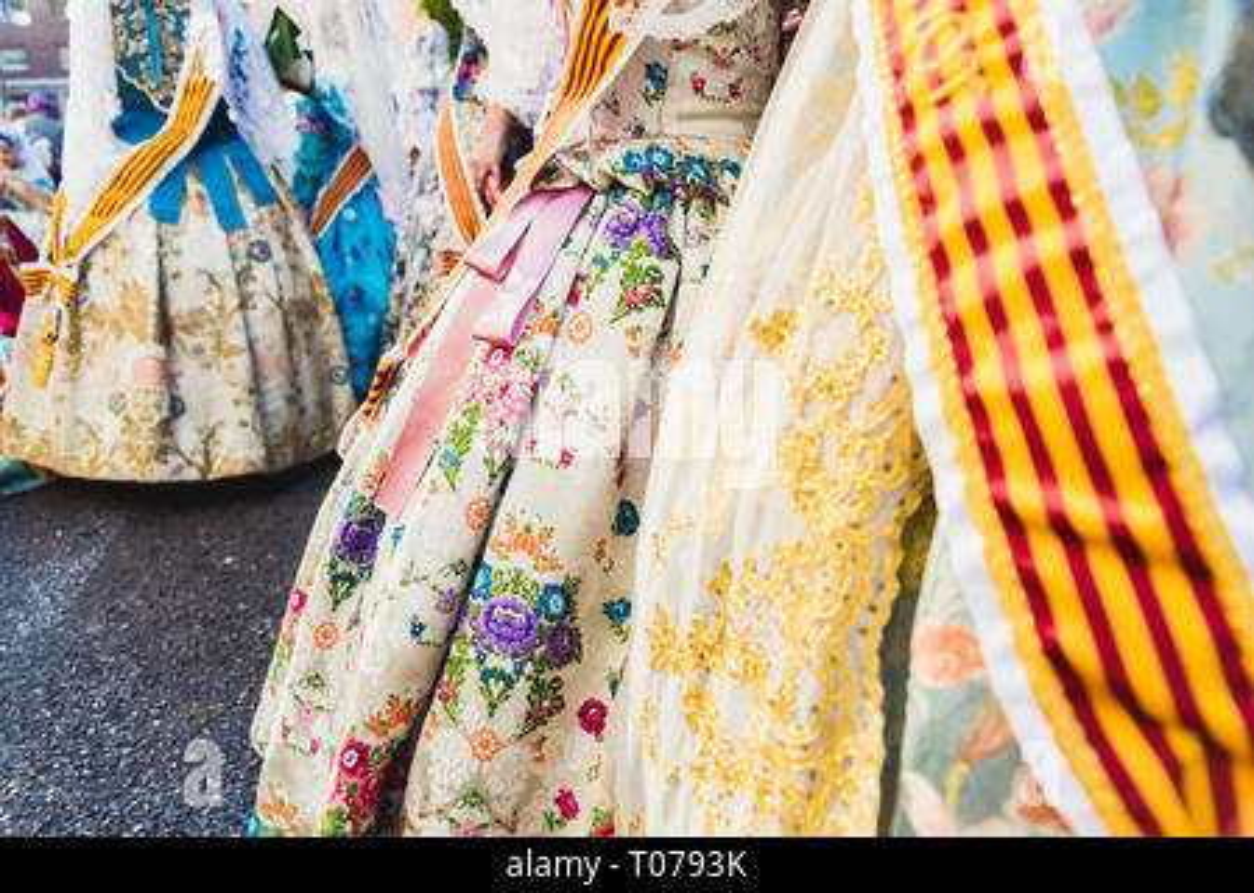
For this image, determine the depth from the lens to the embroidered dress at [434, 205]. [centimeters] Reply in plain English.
In camera coordinates, the embroidered dress at [434, 205] has a depth of 238.9 centimeters.
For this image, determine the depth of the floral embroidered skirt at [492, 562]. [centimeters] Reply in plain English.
In camera coordinates, the floral embroidered skirt at [492, 562] has a depth of 110.3 centimeters.
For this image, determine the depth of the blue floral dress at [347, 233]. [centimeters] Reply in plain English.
In camera coordinates, the blue floral dress at [347, 233] has a depth of 287.2 centimeters.
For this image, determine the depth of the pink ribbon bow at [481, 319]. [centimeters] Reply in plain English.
In camera coordinates, the pink ribbon bow at [481, 319] has a depth of 118.3 centimeters.
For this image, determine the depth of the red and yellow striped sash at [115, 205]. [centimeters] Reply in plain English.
In camera coordinates, the red and yellow striped sash at [115, 205] has a depth of 218.7 centimeters.
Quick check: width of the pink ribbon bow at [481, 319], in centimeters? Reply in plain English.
The pink ribbon bow at [481, 319] is roughly 8.6 centimeters across.
